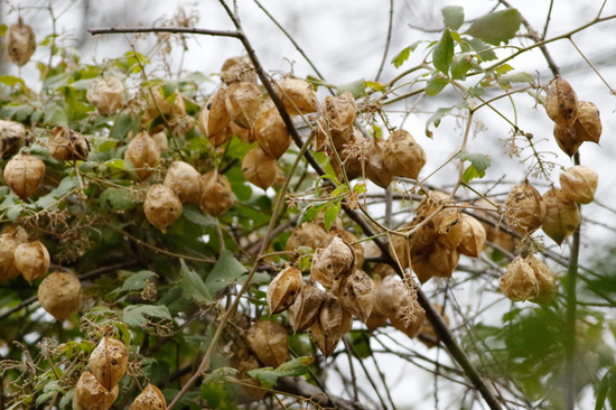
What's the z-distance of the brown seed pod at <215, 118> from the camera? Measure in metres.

The brown seed pod at <215, 118> sits about 0.837 m away.

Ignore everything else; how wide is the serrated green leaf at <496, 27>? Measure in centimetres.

I'd estimate 2.4 cm.

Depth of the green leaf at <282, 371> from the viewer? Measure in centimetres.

It's about 76.3 cm away.

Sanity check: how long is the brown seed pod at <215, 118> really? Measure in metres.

About 0.044 m, I think.

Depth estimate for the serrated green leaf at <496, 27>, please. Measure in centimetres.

It's 85.1 cm away.

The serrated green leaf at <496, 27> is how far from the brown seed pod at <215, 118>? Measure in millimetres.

Roughly 216 mm.

